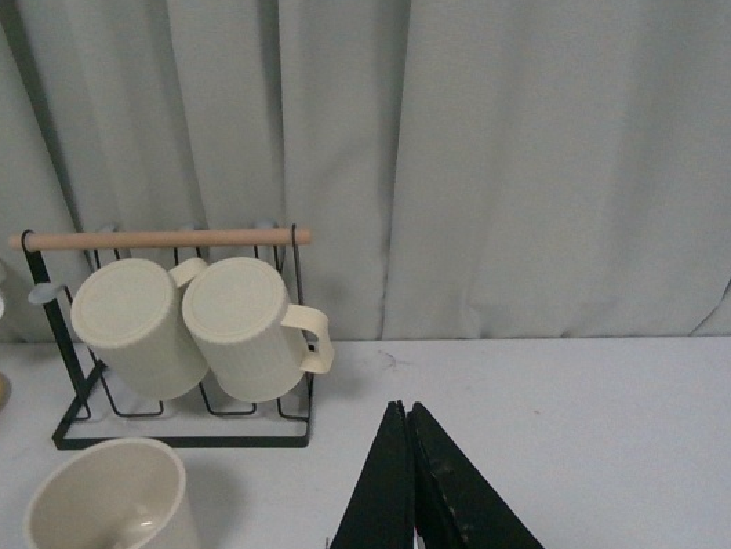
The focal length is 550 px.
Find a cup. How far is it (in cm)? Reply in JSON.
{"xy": [109, 527], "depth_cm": 39.4}
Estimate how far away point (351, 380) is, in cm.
55.1
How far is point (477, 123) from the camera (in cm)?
43.6
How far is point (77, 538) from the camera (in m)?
0.356
